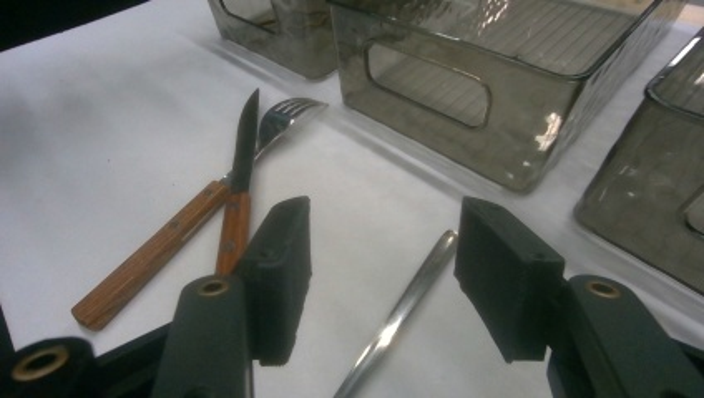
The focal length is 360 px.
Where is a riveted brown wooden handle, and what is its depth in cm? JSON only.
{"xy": [108, 297], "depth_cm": 17.5}
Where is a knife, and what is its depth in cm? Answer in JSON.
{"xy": [238, 203], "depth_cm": 20.4}
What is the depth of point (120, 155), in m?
0.259
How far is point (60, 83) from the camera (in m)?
0.330
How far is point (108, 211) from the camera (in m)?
0.225
